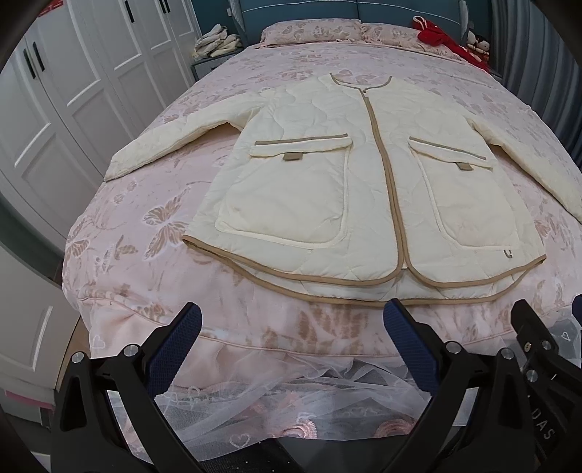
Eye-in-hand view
**Question:** From where this photo was taken, how far away is the cream quilted jacket at pixel (327, 175)?
A) 28.1 centimetres B) 12.8 centimetres
**Answer:** A)

**Question:** depth from camera for the spot at (359, 380)
A) 18.3 centimetres B) 30.3 centimetres
**Answer:** A)

**Question:** The pink butterfly bedspread at pixel (153, 226) and the spot at (389, 309): which is further from the camera?
A) the pink butterfly bedspread at pixel (153, 226) B) the spot at (389, 309)
**Answer:** A)

